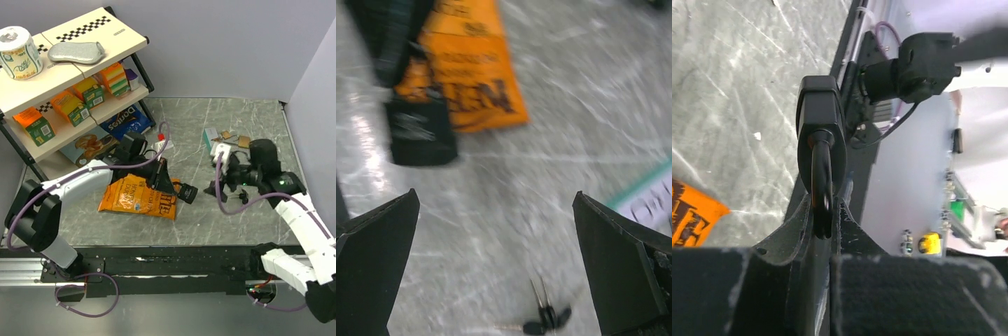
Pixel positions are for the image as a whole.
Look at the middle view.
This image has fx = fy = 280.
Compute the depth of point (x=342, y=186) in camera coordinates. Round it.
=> Roughly 13 inches
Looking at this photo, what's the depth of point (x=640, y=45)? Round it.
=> Roughly 16 inches
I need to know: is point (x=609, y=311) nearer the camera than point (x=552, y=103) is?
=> Yes
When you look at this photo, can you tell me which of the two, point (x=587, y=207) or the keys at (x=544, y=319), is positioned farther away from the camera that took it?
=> The keys at (x=544, y=319)
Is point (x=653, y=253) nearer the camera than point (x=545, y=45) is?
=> Yes
